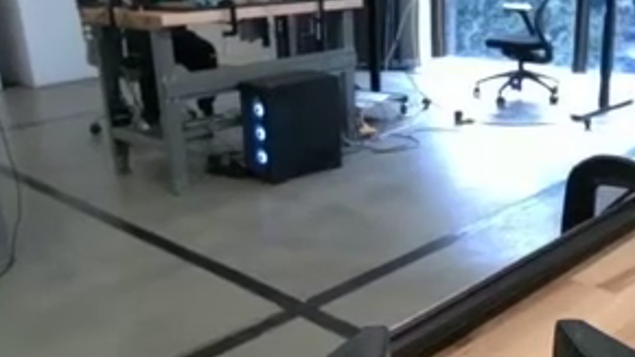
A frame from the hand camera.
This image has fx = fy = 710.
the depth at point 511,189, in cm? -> 311.3 cm
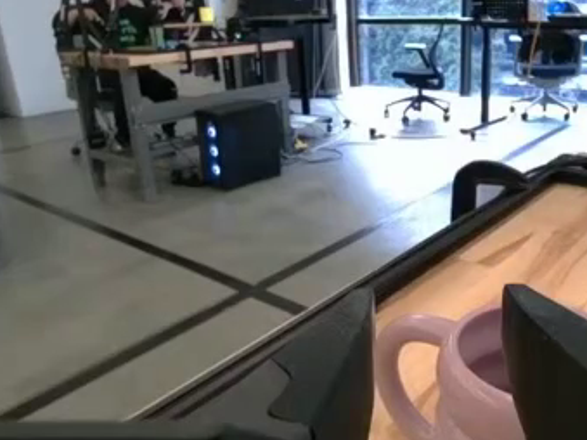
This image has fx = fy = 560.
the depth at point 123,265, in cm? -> 258.8 cm
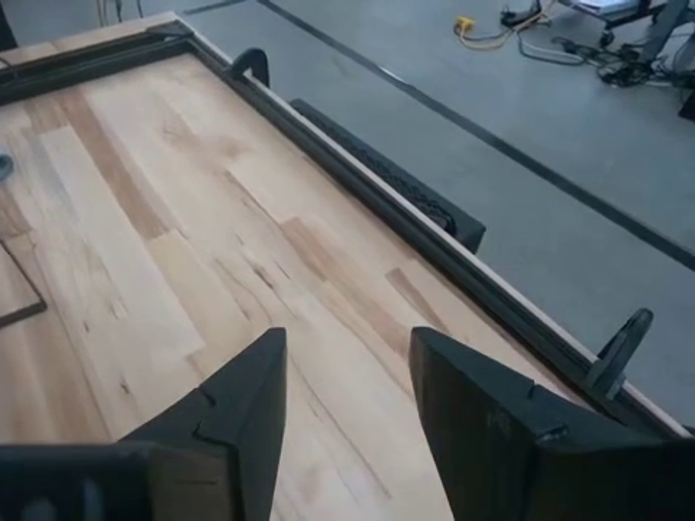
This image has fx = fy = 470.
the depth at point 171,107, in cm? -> 64.4 cm
